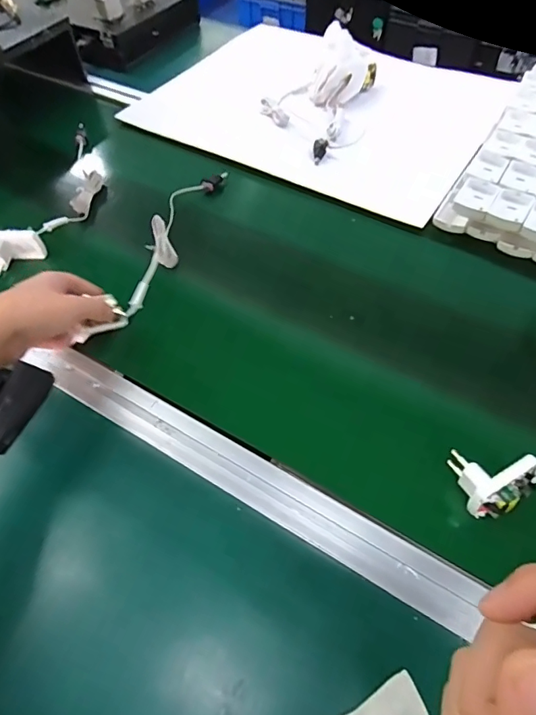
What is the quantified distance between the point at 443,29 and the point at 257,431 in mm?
2517

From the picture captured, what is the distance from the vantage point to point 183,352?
51.0cm

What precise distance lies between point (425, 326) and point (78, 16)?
37.41 inches

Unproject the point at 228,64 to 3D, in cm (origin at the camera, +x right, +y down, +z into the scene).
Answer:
(-6.9, -51.3, 83.7)

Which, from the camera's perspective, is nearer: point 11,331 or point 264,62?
point 11,331

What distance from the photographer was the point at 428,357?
522mm

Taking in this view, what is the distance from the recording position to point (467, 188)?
58.3 centimetres

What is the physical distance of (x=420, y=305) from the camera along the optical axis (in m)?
0.540

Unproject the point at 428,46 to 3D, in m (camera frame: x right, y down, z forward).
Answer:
(0.787, -1.528, 2.343)

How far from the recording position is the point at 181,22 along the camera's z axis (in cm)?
92.4

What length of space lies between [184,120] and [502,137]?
1.525 feet

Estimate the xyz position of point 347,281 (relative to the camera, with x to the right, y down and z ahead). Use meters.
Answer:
(0.093, -0.089, 0.558)

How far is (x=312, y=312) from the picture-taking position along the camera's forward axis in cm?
54.6

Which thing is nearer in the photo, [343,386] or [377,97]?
[343,386]

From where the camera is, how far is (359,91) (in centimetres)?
77.2

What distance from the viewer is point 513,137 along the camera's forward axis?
2.104ft

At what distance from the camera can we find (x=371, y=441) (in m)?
0.522

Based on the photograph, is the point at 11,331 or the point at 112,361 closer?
the point at 11,331

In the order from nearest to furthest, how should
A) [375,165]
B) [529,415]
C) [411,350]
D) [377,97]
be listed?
[529,415], [411,350], [375,165], [377,97]

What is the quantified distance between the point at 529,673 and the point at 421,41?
281.8 centimetres

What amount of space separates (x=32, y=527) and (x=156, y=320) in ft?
0.749

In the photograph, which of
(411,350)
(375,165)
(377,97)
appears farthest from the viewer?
(377,97)

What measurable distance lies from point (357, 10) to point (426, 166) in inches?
89.51
